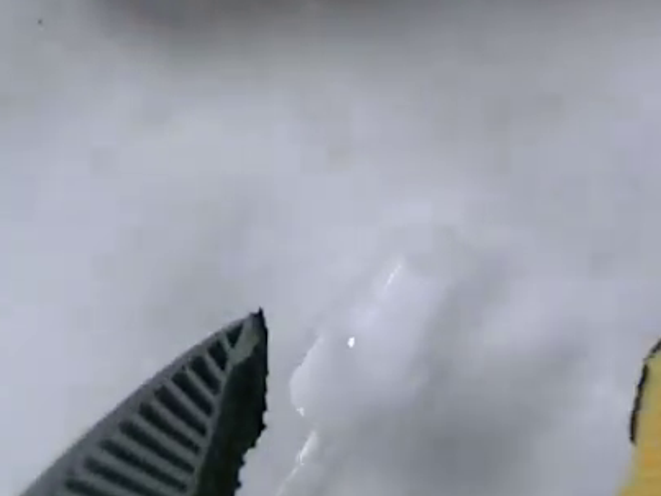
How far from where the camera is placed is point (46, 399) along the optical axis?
0.176 meters

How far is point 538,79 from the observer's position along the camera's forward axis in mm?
125

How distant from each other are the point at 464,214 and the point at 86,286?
81mm

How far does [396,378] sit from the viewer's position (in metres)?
0.160

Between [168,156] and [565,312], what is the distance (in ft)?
0.272

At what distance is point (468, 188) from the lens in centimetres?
13.6

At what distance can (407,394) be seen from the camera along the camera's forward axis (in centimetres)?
16.1

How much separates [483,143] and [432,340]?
0.044 metres

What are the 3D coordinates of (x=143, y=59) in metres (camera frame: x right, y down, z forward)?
(-0.034, -0.034, 0.132)

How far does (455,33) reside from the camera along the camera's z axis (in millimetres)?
123

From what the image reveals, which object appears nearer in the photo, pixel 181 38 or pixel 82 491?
pixel 82 491

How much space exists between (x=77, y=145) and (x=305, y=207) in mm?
46

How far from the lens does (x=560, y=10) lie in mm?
119

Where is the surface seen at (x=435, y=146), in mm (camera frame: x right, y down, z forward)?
(19, -18, 133)

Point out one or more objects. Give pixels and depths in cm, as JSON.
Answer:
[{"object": "white table", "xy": [50, 161], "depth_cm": 14.5}]

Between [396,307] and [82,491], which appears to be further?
[396,307]

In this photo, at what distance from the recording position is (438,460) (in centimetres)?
16.9
